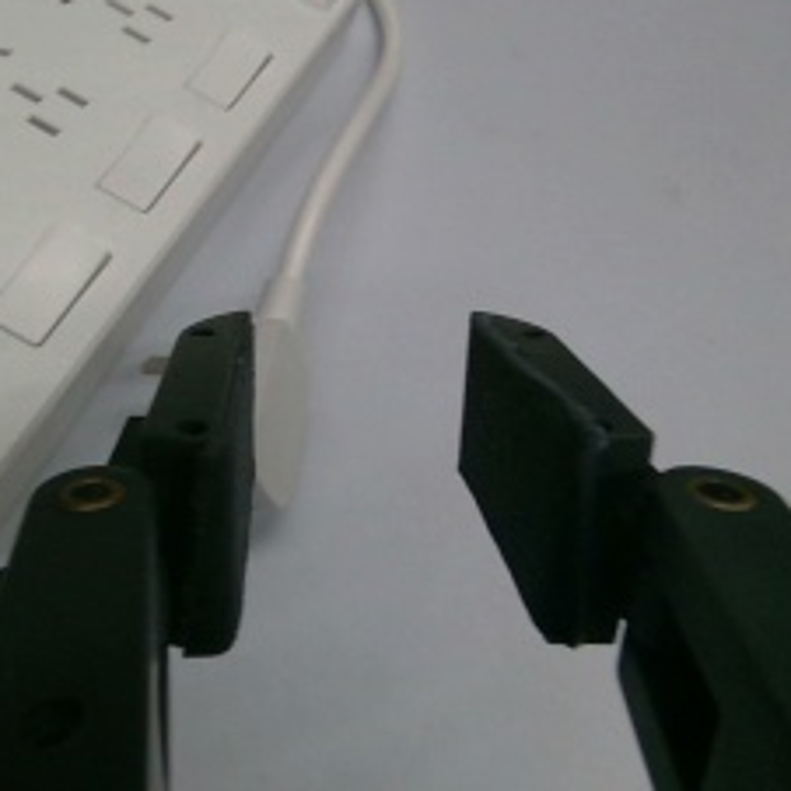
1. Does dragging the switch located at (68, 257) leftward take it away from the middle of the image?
yes
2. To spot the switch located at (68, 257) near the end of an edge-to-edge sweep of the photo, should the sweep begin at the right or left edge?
right
